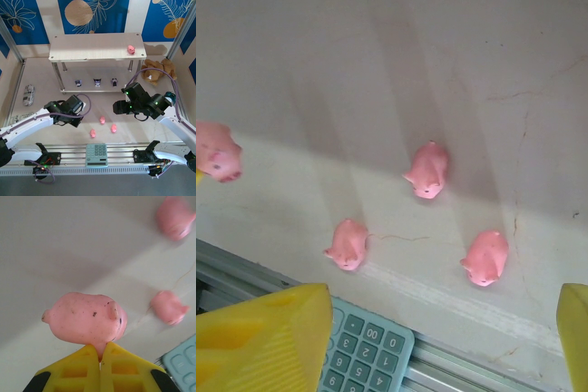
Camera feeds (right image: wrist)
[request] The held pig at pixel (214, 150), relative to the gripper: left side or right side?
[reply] left
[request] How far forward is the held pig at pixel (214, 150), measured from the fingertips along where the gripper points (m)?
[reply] 0.160 meters
